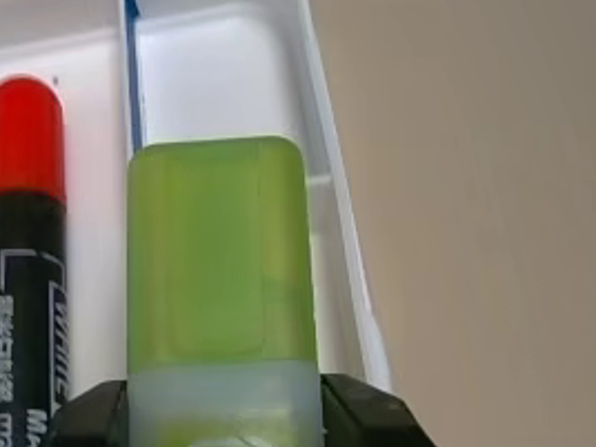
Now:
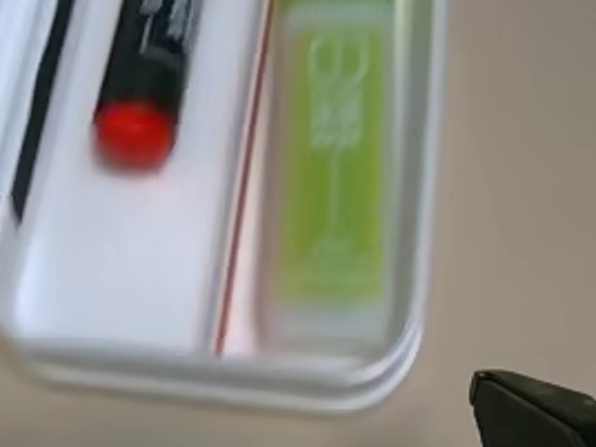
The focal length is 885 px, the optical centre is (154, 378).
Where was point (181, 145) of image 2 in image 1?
out of view
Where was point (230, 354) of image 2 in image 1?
out of view
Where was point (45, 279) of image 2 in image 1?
out of view
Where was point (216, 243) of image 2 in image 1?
out of view
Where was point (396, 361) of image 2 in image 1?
out of view
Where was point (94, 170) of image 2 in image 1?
out of view
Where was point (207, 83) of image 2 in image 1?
out of view
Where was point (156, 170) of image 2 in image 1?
out of view
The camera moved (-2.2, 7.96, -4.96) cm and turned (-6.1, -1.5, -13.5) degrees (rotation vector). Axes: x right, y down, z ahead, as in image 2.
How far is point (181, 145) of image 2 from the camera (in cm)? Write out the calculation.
In image 1: out of view, so can't triangulate
Depth by eye ≈ 18.6 cm
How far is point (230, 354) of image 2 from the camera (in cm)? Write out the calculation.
In image 1: out of view, so can't triangulate
Depth by eye ≈ 17.0 cm
